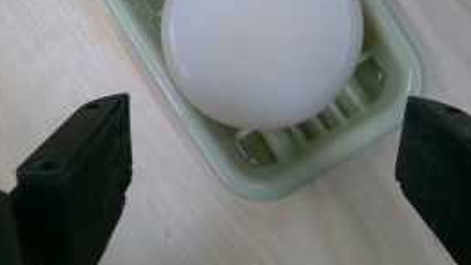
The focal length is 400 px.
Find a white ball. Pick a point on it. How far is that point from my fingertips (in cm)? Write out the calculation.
Where the fingertips would meet: pixel (257, 111), depth ≈ 11.2 cm
White ball: pixel (261, 11), depth ≈ 12.0 cm
Ahead = object depth - fingertip depth = 12.0 - 11.2 = 0.8 cm
Right of the fingertips ≈ 0.2 cm
Down from the fingertips ≈ -3.0 cm
Straight-line distance = sqrt(ahead^2 + right^2 + down^2) = sqrt(0.8^2 + 0.2^2 + (-3.0)^2) = 3.1 cm
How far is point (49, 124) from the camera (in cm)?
18.4
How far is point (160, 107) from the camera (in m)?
0.179
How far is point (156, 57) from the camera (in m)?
0.142
